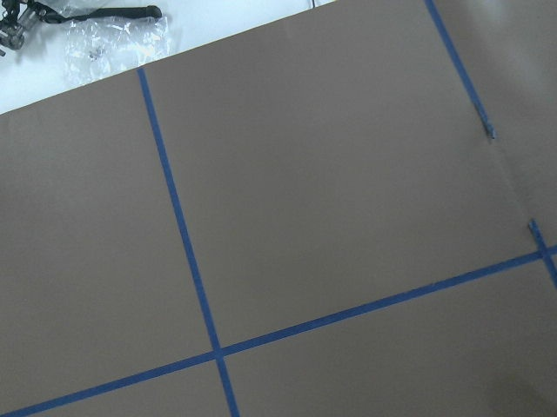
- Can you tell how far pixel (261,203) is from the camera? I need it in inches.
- 19.9 inches
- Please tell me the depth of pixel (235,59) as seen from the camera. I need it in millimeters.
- 542 millimeters
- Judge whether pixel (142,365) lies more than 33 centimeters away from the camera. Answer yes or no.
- yes
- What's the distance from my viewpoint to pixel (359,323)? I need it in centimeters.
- 47.2 centimeters
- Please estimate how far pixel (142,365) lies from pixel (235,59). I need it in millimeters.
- 408 millimeters
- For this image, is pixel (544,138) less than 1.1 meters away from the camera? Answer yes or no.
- yes
